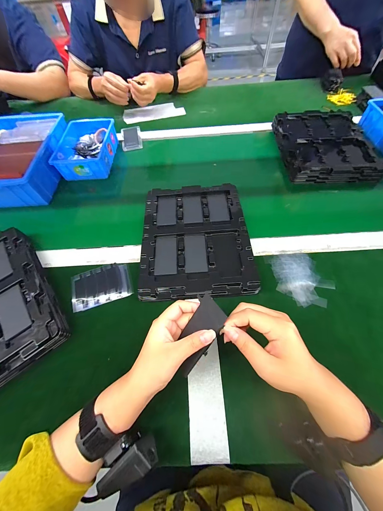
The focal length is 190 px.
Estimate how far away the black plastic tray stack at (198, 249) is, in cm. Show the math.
Opposite edges: (137, 282), (260, 282)
True span ~ 26.2 cm
Span in the image = 260 - 137 = 123 px
Depth = focal length * true span / span in the image = 190 * 26.2 / 123 = 40.5 cm
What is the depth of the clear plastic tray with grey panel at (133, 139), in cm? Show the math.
Opposite edges: (129, 127), (133, 150)
True span ~ 7.5 cm
Span in the image = sqrt((133 - 129)**2 + (150 - 127)**2) = 23 px
Depth = focal length * true span / span in the image = 190 * 7.5 / 23 = 62.0 cm
